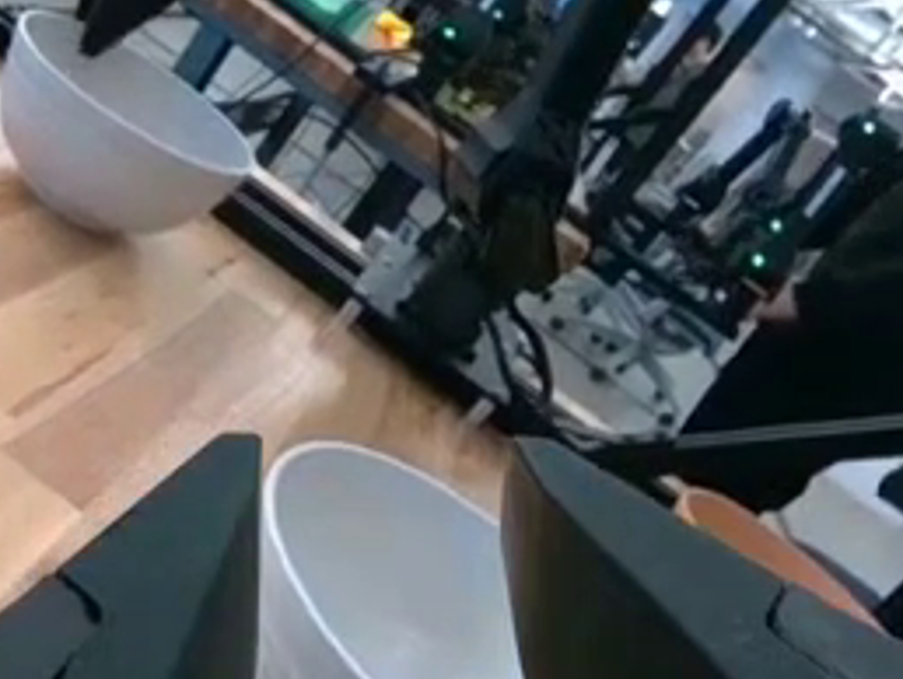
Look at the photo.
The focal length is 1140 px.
Would a ruler show the white bowl at (131, 152) as wider than 5cm?
Options: No | Yes
Answer: Yes
The white bowl at (131, 152) is how far from the camera?
Options: 113.4cm | 57.4cm | 14.7cm | 29.1cm
Answer: 57.4cm
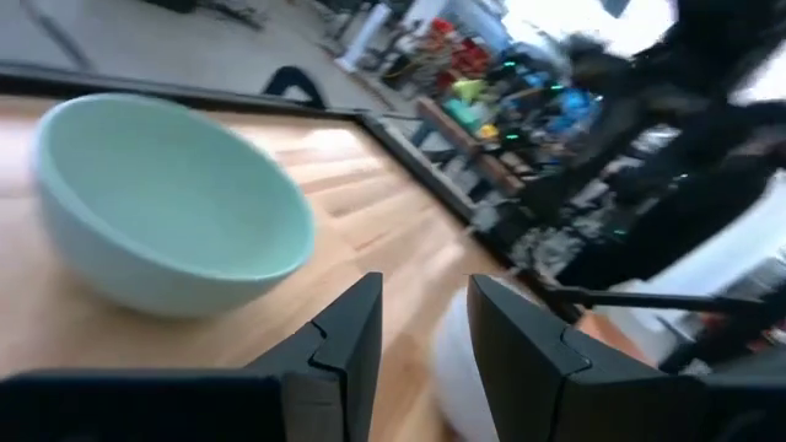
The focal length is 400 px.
Would a ruler show the bowl at (176, 213) as wider than 7cm?
Options: Yes | No
Answer: Yes
The bowl at (176, 213) is how far from the camera?
Options: 3.0cm | 6.4cm | 13.6cm | 28.7cm
Answer: 28.7cm
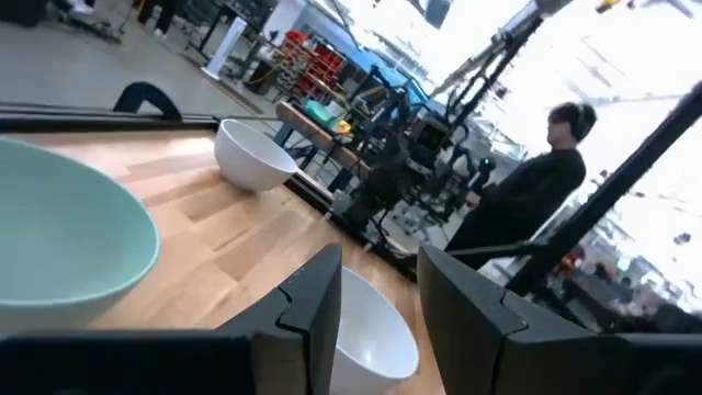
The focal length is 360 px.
The white bowl at (257, 165) is how far from the camera?
Options: 32.2cm | 56.5cm | 99.2cm | 174.1cm
Answer: 56.5cm
